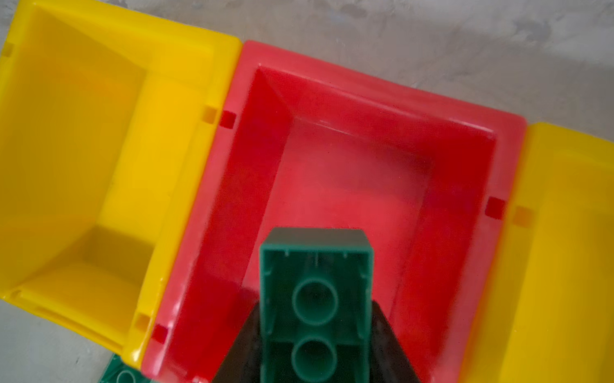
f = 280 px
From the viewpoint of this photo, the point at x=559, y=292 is 7 in away.
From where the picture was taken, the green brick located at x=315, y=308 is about 3 in away.
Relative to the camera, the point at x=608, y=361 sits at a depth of 6 in.
